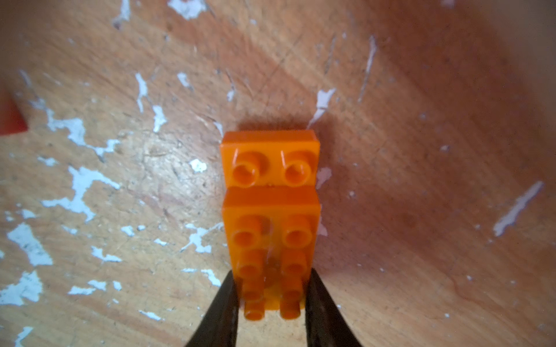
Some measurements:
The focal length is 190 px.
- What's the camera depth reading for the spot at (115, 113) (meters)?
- 0.072 meters
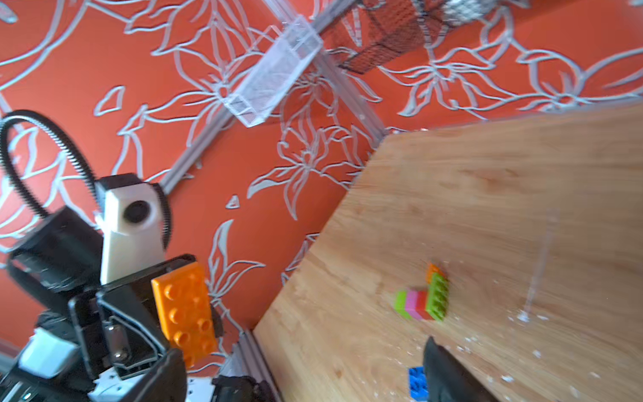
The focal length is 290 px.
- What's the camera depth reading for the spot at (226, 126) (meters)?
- 0.779 meters
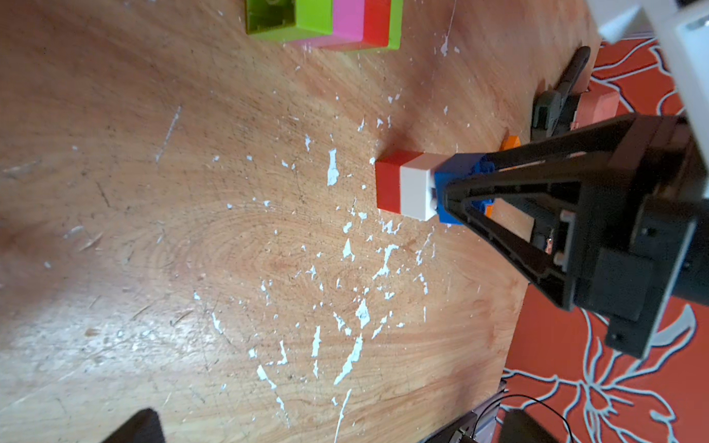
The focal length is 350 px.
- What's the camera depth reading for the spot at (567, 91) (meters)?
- 0.529 meters
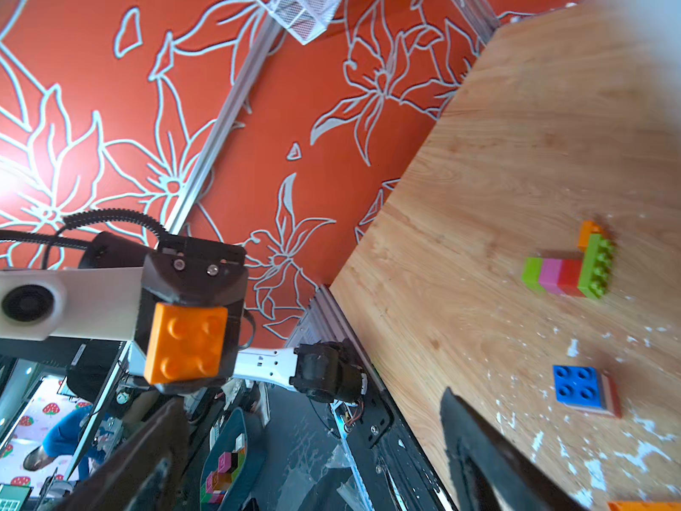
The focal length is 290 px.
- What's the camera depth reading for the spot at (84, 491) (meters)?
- 0.057 meters
